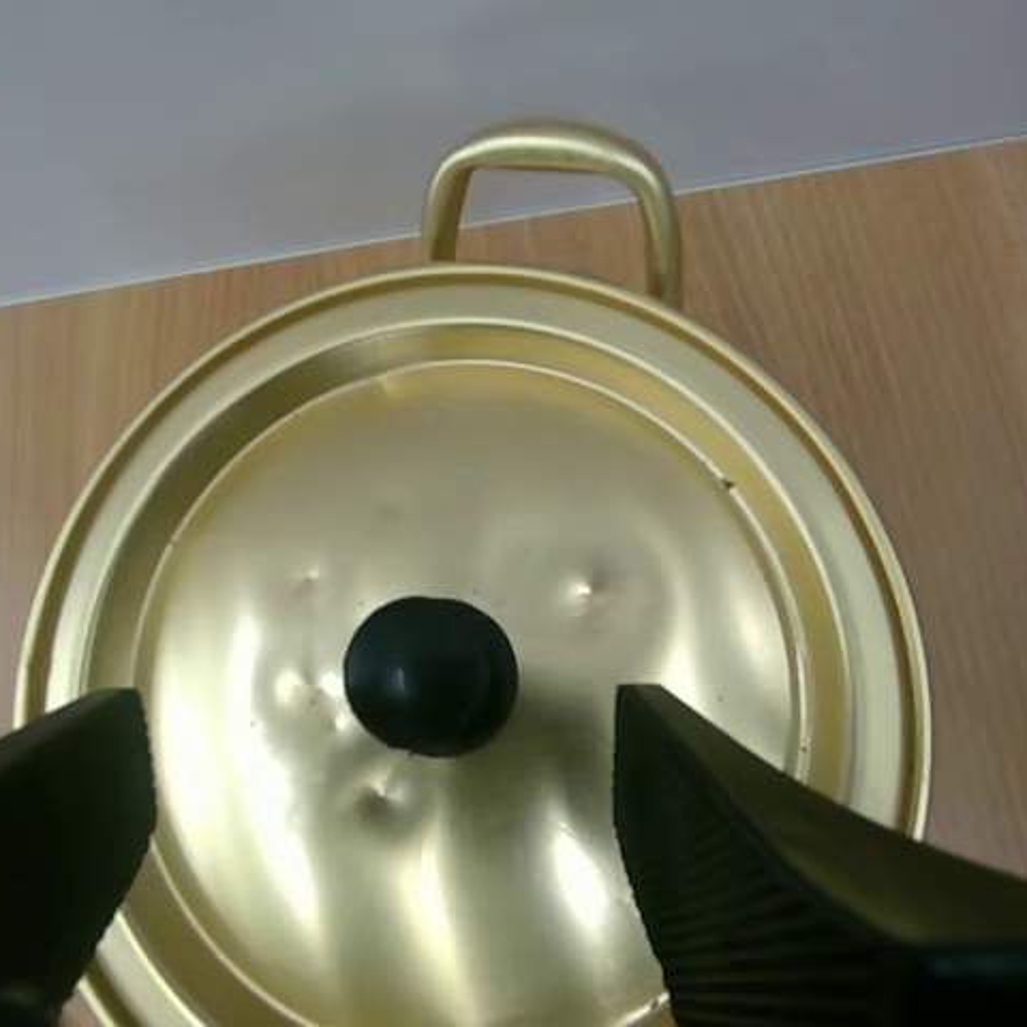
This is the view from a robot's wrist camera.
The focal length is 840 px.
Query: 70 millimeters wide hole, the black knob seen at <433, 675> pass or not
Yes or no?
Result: Yes
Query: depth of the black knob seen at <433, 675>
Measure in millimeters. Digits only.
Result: 131
